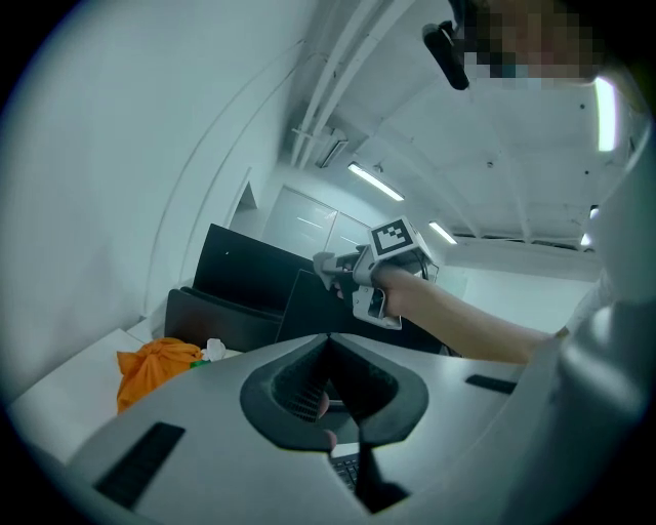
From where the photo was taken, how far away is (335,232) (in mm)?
3036

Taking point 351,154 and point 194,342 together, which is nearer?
point 194,342

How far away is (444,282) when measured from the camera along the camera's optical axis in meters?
4.090

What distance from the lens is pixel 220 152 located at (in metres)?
0.700

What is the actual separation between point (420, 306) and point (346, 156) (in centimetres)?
370.0

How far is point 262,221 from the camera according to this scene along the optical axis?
253.5 cm

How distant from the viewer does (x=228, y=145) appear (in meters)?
0.732

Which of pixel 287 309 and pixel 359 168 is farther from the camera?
pixel 359 168

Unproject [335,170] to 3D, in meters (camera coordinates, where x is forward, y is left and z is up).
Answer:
(2.959, -0.188, 1.863)

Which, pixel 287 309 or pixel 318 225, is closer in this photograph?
pixel 287 309

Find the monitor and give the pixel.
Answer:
[305,306]

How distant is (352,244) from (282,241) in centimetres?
140.2

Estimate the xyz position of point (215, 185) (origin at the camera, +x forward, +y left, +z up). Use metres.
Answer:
(0.828, 0.723, 0.491)

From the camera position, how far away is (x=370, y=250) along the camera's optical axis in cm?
22.6

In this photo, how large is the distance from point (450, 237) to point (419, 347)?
12.829 feet

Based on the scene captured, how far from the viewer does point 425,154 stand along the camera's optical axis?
215.2 centimetres

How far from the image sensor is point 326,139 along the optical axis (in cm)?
206.5

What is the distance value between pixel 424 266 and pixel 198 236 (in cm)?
120.0
